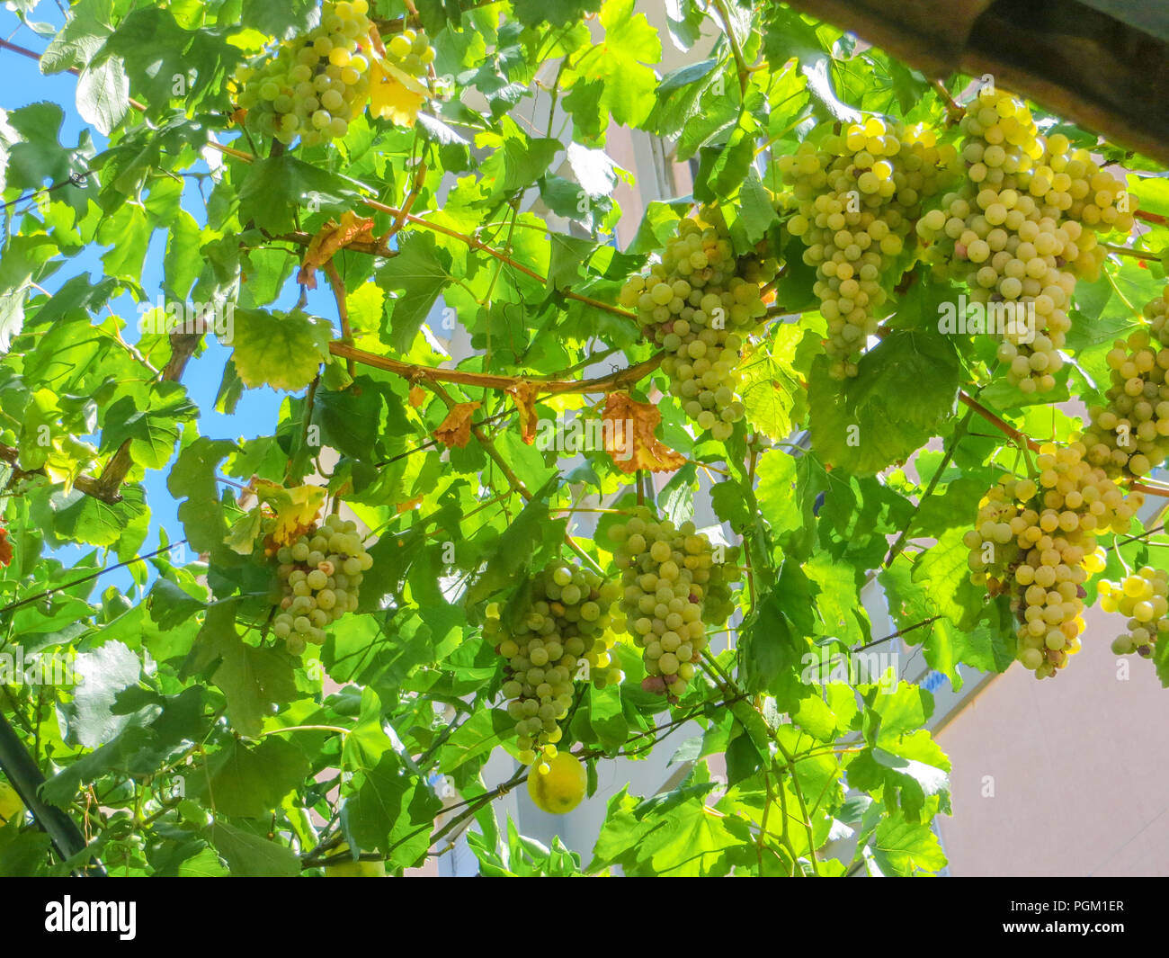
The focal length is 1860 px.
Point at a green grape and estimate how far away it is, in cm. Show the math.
Location: (861, 220)
Endpoints: (833, 377), (877, 117)
Span in the image = sqrt((877 - 833)^2 + (377 - 117)^2) = 264 px
Physical span ≈ 15.5 cm
Distance = focal length * physical span / span in the image = 1860 * 15.5 / 264 = 109.2 cm
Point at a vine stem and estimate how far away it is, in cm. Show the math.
Location: (497, 379)
Endpoints: (328, 349), (655, 367)
Span in the image = sqrt((655 - 328)^2 + (367 - 349)^2) = 327 px
Physical span ≈ 23.0 cm
Distance = focal length * physical span / span in the image = 1860 * 23.0 / 327 = 130.8 cm
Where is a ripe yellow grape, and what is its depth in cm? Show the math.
Location: (1021, 230)
Endpoints: (1006, 93), (1037, 392)
Span in the image = sqrt((1037 - 1006)^2 + (392 - 93)^2) = 301 px
Physical span ≈ 16.5 cm
Distance = focal length * physical span / span in the image = 1860 * 16.5 / 301 = 102.0 cm
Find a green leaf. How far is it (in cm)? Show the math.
Location: (884, 402)
Endpoints: (816, 451), (955, 351)
Span in the image = sqrt((955 - 816)^2 + (451 - 351)^2) = 171 px
Physical span ≈ 10.7 cm
Distance = focal length * physical span / span in the image = 1860 * 10.7 / 171 = 116.4 cm
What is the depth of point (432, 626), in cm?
153.2
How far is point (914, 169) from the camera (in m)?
1.10
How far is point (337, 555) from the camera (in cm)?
123.6
